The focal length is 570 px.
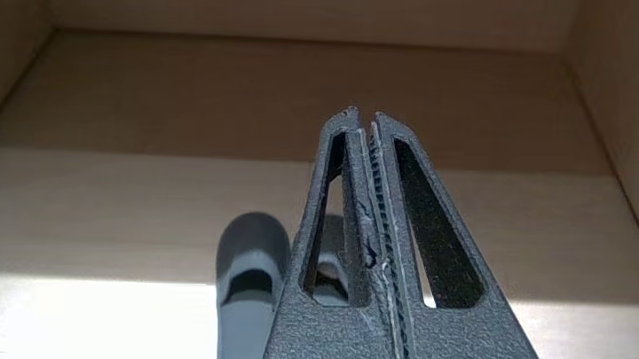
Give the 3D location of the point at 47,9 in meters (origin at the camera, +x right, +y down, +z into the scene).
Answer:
(-0.609, -0.383, 1.264)

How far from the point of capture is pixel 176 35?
1297mm

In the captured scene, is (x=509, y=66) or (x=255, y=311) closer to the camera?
(x=255, y=311)

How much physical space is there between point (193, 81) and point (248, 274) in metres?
0.524

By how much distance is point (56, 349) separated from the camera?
789 millimetres

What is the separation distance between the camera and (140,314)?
2.721ft

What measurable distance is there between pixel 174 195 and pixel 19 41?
1.694 ft

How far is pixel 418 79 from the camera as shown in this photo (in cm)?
121.0

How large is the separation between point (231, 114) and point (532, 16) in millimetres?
682

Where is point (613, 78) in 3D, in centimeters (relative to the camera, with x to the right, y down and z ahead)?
(54.4, -18.7, 104.2)

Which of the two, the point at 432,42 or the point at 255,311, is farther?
the point at 432,42

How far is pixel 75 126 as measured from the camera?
108.8 centimetres

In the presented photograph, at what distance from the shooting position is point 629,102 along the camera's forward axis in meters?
0.991

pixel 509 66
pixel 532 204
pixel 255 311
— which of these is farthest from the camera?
pixel 509 66

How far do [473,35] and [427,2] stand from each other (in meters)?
0.137

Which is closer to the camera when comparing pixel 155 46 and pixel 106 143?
pixel 106 143

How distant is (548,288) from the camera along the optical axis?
0.869 meters

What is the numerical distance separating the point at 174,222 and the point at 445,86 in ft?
2.040

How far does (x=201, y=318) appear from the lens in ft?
2.714

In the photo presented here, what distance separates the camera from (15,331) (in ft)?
2.643

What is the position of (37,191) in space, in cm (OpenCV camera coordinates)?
(-47.9, 1.9, 97.8)

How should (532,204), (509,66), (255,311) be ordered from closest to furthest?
(255,311)
(532,204)
(509,66)

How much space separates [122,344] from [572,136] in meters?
0.873
